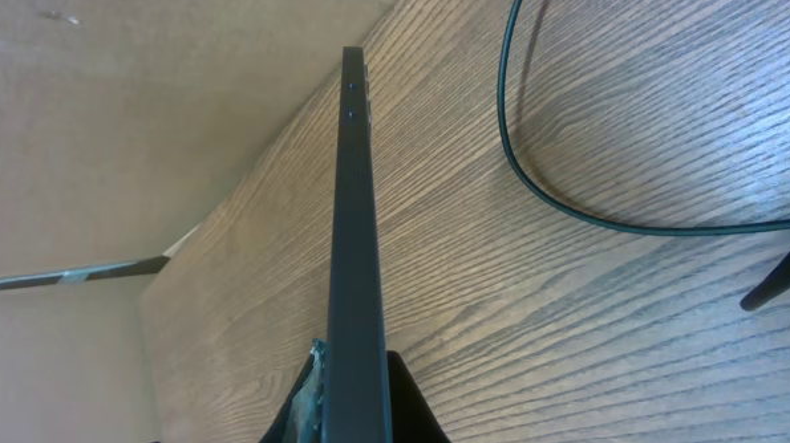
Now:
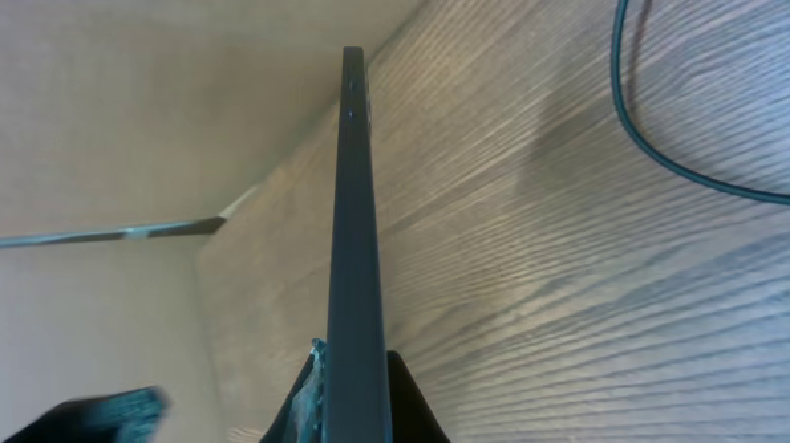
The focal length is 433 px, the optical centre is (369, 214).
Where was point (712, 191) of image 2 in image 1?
[585, 223]
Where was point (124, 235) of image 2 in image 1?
[60, 279]
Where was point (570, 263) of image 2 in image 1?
[481, 290]
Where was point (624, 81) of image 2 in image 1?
[513, 130]
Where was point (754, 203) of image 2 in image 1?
[616, 233]
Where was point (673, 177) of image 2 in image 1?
[556, 211]
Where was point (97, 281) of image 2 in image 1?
[27, 330]
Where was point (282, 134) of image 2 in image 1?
[221, 174]
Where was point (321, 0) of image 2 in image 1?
[250, 53]
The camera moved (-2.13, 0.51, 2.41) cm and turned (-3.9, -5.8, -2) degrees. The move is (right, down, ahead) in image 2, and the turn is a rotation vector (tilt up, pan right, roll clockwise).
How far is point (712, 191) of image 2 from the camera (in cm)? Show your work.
Same point in image 1: (585, 223)
Lens distortion: small
With the camera's turn undone = (585, 223) rotated by (3.9, 5.8, 2) degrees = (643, 202)
Disparity in x = 643 - 712 = -69 px
Pixels from centre = 643 - 369 = 274 px
Depth = (focal length × move right - pixels from centre × move ahead) / disparity = (433 × (-2.13) - 274 × 2.41) / (-69) = (-922.29 - 660.34) / (-69) = -1582.63 / (-69) = 22.9 cm
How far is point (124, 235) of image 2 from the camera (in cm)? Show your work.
Same point in image 1: (60, 279)
Lens distortion: small
With the camera's turn undone = (60, 279) rotated by (3.9, 5.8, 2) degrees = (122, 237)
Disparity in x = 122 - 124 = -2 px, too small to triangulate
Depth ≈ 87.4 cm
